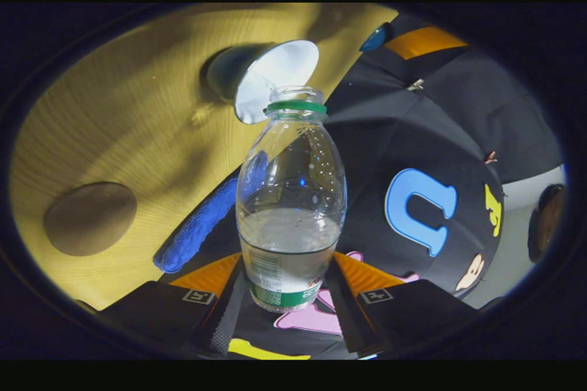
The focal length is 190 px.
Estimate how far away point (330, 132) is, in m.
0.579
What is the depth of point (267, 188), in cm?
9.4
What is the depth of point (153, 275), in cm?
23.2
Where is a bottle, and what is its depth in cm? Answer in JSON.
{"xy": [291, 189], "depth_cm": 9.2}
